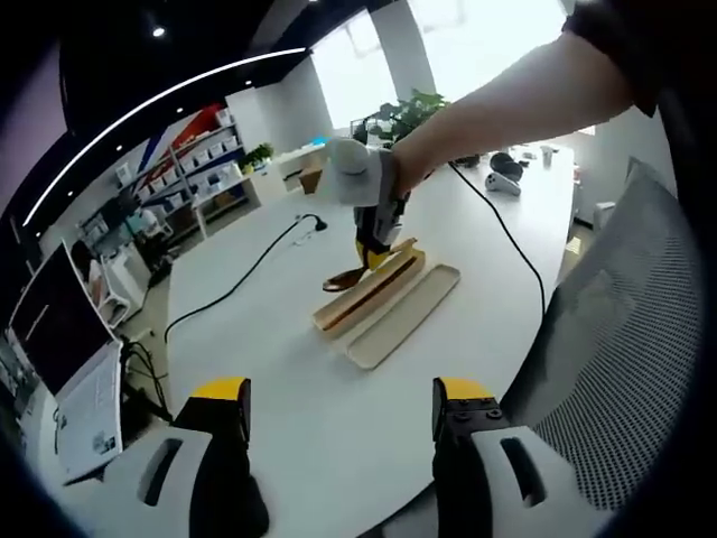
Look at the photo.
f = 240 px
Of the two, the spot at 159,226 and the spot at 168,314, which one is farther back?
(A) the spot at 168,314
(B) the spot at 159,226
(B) the spot at 159,226
what depth is the spot at 269,249 at
(A) 609 millimetres
(B) 205 millimetres
(C) 424 millimetres
(D) 295 millimetres
(A) 609 millimetres
From where the camera stands, is the spot at 222,176 or the spot at 223,231 closer?
(A) the spot at 223,231
(B) the spot at 222,176
(A) the spot at 223,231
